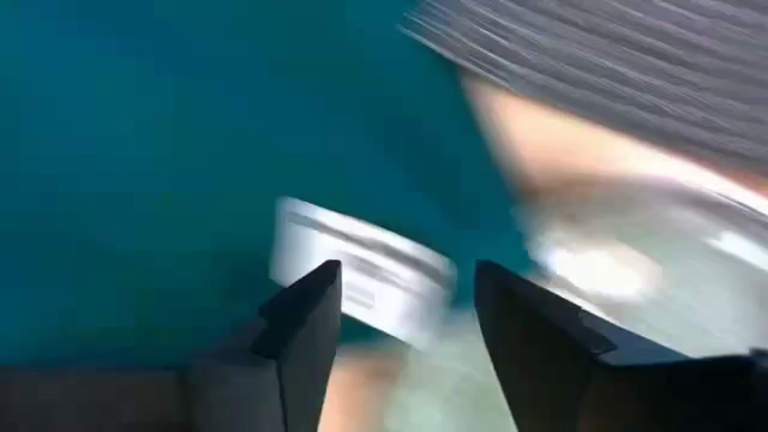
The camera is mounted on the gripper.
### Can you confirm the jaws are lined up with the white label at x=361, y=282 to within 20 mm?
no

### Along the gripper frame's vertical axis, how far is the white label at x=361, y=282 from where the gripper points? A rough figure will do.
down: 1 in

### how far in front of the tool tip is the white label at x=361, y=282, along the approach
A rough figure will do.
2 in

